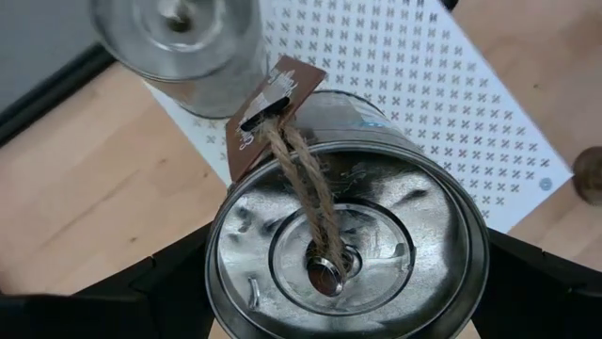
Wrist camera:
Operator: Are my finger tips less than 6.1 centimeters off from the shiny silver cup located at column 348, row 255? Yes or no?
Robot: Yes
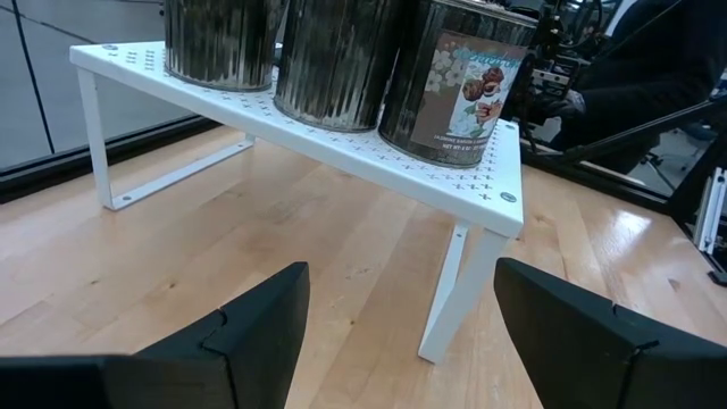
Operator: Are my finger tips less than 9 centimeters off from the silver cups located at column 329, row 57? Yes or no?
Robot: No
